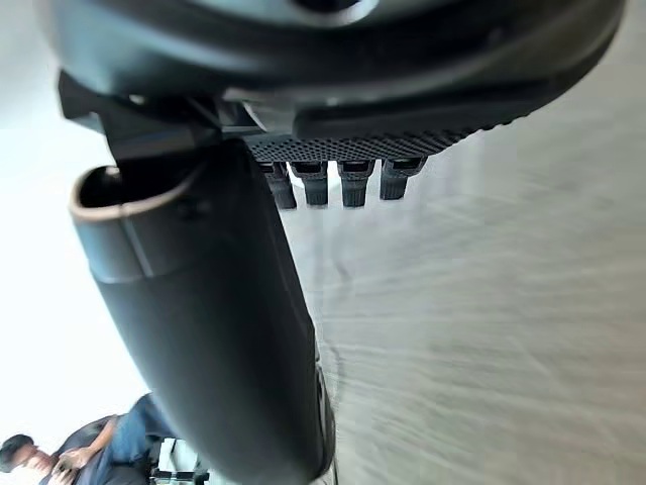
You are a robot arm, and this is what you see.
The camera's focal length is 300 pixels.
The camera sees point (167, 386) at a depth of 2.3 inches.
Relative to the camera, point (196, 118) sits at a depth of 2.1 inches.
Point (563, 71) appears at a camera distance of 2.0 inches.
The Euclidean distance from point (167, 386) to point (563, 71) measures 3.6 inches.
